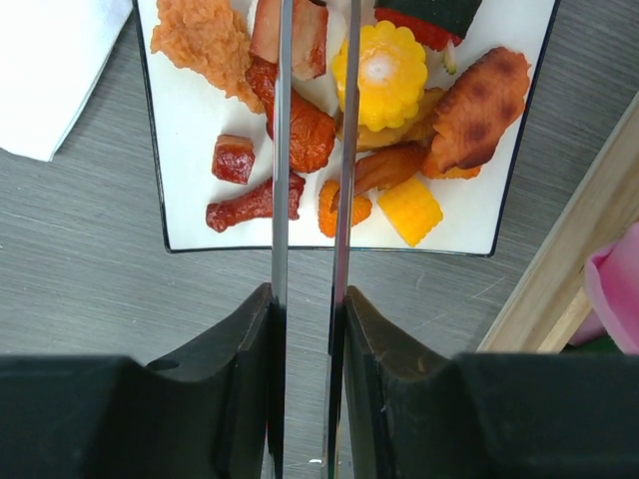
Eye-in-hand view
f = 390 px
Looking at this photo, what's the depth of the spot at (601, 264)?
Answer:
22.3 cm, roughly.
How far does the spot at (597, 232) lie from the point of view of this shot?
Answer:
It's 24.0 cm away.
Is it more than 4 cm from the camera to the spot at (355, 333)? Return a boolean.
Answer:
True
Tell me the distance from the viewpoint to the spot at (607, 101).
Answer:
Approximately 23.9 cm.
